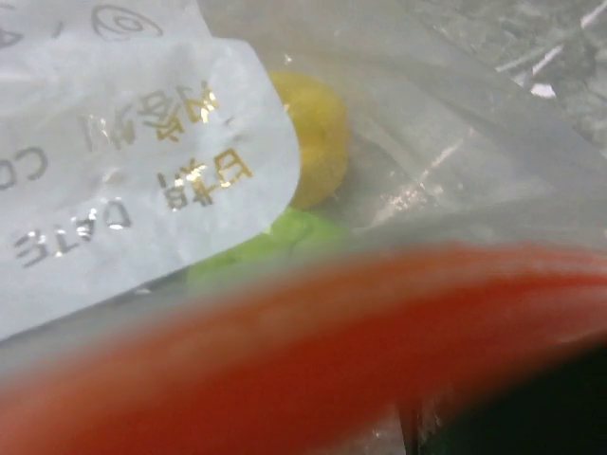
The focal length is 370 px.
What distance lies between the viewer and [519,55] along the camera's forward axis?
163 millimetres

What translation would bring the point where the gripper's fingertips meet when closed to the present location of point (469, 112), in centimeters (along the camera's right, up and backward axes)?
(7.3, 6.6, -1.4)

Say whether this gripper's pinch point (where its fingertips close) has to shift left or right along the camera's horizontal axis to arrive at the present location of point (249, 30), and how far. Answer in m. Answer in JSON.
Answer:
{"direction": "left", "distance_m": 0.033}

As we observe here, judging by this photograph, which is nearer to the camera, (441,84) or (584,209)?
(584,209)

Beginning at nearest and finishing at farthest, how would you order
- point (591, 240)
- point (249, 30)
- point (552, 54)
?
1. point (591, 240)
2. point (552, 54)
3. point (249, 30)

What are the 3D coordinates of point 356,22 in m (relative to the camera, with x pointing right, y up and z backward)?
(0.024, 0.108, -0.198)

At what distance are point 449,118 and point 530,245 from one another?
0.064m

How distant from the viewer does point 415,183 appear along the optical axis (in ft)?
0.530

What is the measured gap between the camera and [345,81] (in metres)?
0.189

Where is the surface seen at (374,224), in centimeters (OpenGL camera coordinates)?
(2.8, 0.0, -16.2)

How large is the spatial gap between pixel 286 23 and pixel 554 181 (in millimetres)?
164

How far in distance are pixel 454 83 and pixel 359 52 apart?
0.052m

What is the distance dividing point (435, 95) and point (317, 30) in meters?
0.080

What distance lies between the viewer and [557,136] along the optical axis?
0.486 feet

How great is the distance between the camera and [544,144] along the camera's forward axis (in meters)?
0.149

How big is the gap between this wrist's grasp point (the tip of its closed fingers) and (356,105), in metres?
0.086

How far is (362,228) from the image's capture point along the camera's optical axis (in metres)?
0.164

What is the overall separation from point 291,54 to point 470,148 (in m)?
0.111

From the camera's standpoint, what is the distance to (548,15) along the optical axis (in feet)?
0.537

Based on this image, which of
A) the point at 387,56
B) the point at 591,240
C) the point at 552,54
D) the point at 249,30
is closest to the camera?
the point at 591,240

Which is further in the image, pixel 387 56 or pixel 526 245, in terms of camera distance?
pixel 387 56

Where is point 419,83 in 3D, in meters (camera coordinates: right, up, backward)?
(0.051, 0.066, -0.175)

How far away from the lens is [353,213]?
0.548ft

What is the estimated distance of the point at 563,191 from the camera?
0.464ft

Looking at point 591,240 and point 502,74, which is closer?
point 591,240
